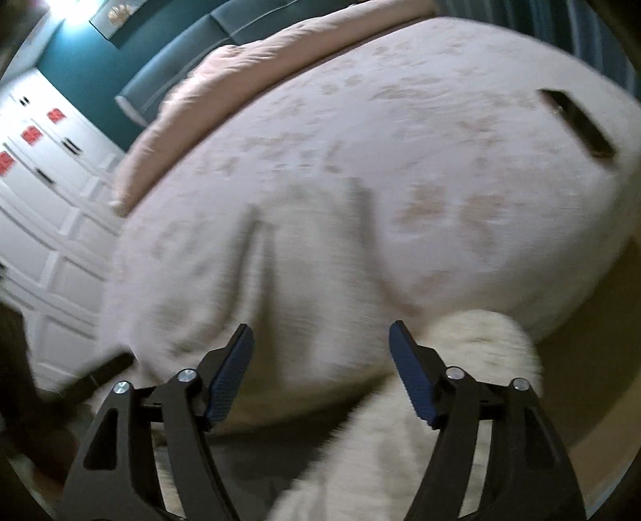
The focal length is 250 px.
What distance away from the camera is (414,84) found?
0.35 metres

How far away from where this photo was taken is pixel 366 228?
255 mm

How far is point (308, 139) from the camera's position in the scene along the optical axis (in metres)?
0.40

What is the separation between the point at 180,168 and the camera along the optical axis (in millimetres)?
758

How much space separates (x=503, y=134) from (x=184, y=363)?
1.764ft

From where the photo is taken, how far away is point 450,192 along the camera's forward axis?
22.6 centimetres

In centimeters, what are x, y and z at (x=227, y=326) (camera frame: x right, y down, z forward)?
(-11.6, 8.1, 28.5)

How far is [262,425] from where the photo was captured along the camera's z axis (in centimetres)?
25.8

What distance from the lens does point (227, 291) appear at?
1.008 ft

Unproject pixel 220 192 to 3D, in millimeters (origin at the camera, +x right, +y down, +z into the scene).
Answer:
(-207, -141, 468)

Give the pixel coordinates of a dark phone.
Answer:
(577, 124)

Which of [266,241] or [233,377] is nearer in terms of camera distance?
[233,377]

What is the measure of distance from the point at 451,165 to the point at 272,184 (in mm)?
267

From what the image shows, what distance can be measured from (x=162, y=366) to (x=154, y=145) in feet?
2.90

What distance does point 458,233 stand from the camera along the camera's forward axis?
0.672 feet

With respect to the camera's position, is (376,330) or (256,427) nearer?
(376,330)

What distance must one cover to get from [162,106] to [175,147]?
3.432 ft

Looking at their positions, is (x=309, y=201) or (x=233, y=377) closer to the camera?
(x=233, y=377)
